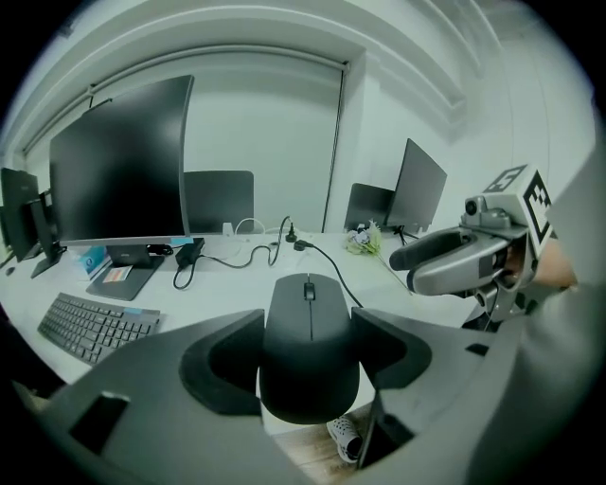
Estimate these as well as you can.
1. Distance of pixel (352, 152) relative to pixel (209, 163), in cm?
~73.2 centimeters
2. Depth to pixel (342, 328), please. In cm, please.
Depth: 8.6 centimeters.
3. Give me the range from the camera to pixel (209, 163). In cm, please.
60.8 centimeters.
